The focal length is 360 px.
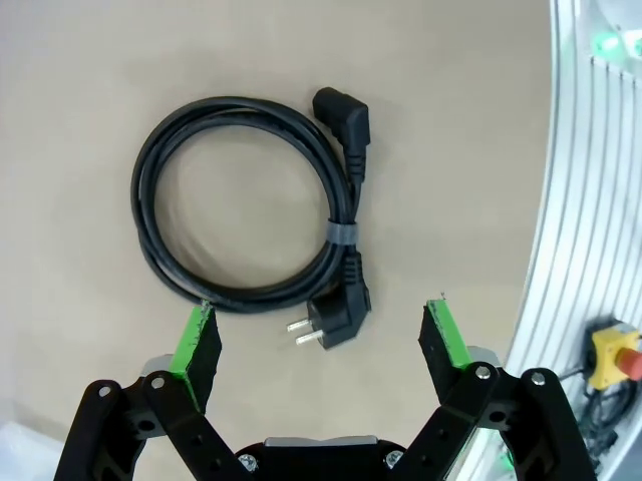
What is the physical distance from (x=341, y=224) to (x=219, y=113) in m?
0.11

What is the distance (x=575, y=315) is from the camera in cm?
41.5

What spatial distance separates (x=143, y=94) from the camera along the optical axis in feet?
0.73

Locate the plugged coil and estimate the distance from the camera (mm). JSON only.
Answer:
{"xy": [341, 233], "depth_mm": 221}

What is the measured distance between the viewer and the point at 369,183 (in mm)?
236

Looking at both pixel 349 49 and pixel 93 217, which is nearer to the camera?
pixel 349 49

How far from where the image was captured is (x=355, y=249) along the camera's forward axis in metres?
0.23

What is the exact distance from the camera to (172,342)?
26.7 cm

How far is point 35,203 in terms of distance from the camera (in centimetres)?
24.2

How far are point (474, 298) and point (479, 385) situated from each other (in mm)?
176

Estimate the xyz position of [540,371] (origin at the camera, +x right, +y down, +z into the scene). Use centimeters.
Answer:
(6.7, 3.8, 9.3)

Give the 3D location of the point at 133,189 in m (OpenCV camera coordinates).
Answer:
(-0.127, -0.039, 0.224)

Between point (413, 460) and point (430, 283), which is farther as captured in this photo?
point (430, 283)

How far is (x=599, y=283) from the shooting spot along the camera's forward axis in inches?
15.88

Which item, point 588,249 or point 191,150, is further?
point 588,249

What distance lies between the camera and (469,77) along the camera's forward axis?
0.22 metres

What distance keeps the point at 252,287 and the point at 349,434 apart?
0.513 ft

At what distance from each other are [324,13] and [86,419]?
25.2 cm
